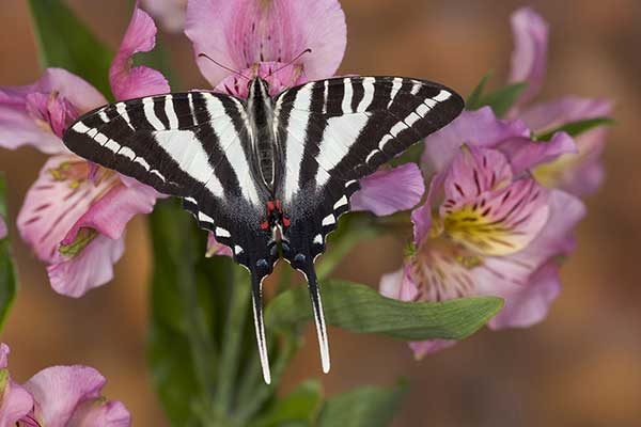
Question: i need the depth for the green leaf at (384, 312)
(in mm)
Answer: 290

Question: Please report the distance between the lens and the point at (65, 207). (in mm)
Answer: 316

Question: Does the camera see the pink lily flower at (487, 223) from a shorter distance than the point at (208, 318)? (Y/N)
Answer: Y.

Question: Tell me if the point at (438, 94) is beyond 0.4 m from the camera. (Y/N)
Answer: N.

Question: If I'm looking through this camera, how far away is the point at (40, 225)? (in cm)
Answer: 31.4

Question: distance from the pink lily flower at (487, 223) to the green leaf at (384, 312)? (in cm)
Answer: 3.9

